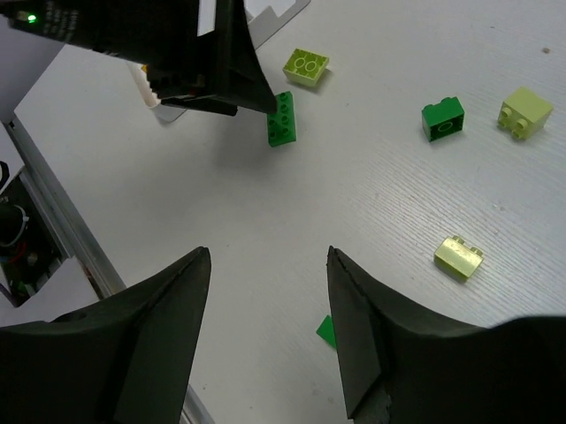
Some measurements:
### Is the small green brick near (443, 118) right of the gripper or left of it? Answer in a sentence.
It's right for the small green brick near (443, 118).

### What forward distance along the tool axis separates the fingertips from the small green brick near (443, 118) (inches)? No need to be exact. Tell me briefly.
About 7 inches.

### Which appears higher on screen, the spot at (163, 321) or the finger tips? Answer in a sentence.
The finger tips are higher in the shot.

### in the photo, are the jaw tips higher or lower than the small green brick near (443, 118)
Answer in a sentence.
The jaw tips are lower in the photo.

